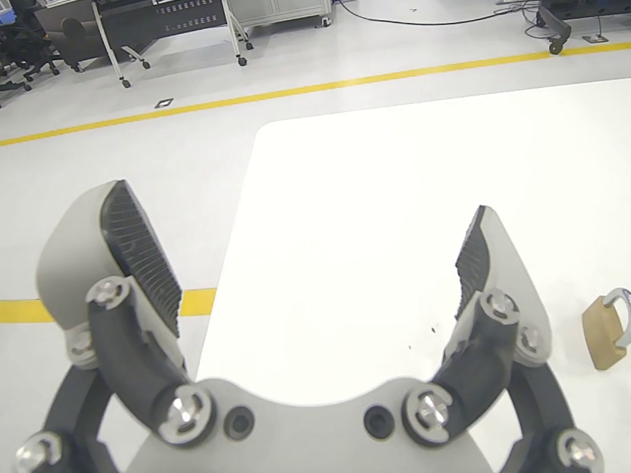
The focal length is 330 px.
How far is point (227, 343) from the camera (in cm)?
29.6
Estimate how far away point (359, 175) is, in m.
0.418
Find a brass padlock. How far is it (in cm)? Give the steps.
Location: (606, 337)
Edge pixels: (603, 297), (623, 356)
Size in pixels = √((623 - 603)² + (356 - 297)²) = 62 px
Real size ≈ 4.1 cm
Depth = focal length · real size / size in pixels = 330 · 4.1 / 62 = 21.8 cm
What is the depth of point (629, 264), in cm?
28.0
